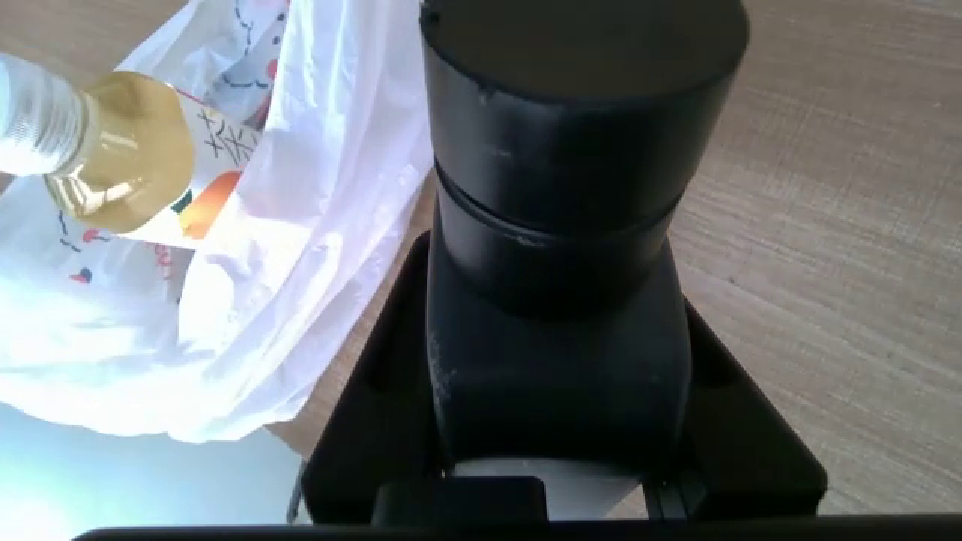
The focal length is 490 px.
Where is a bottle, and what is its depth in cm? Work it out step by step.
Location: (139, 155)
Opposite edges: (70, 213), (140, 73)
Size in pixels = √((140 - 70)² + (213 - 73)²) = 157 px
True size ≈ 6.3 cm
Distance = focal length · true size / size in pixels = 490 · 6.3 / 157 = 19.7 cm
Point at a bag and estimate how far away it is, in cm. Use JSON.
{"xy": [191, 353], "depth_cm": 19.7}
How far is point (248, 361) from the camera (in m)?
0.239
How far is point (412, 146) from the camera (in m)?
0.244
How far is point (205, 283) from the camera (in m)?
0.185
